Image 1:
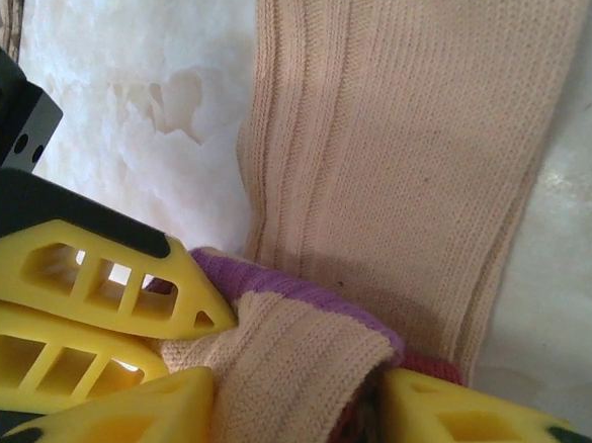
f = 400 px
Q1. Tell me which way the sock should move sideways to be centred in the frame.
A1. left

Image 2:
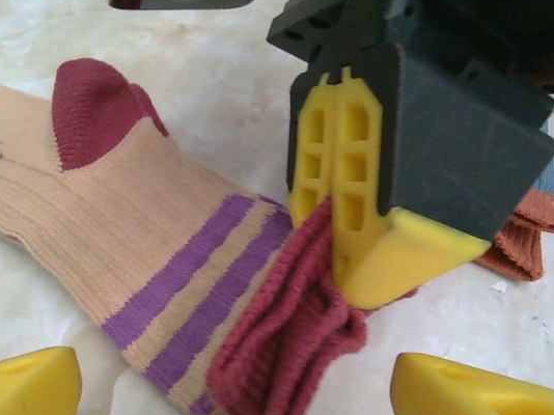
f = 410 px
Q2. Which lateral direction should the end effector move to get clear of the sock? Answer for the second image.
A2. right

